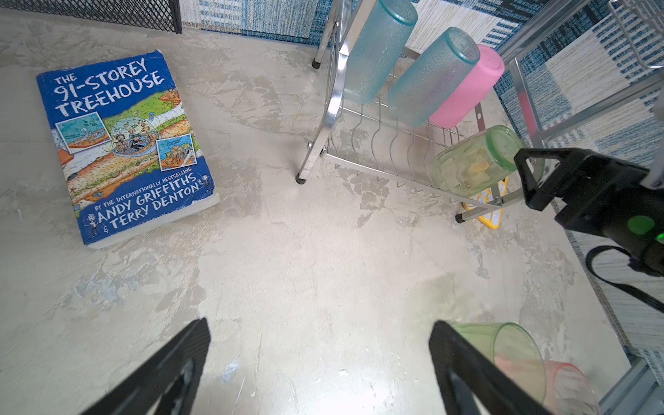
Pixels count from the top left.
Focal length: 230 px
If the robot turns its camera a little to the left, does the book move toward the middle of the view?

yes

Pushing the book from its left side in the image, would it travel toward the middle or the edge of the photo?

the middle

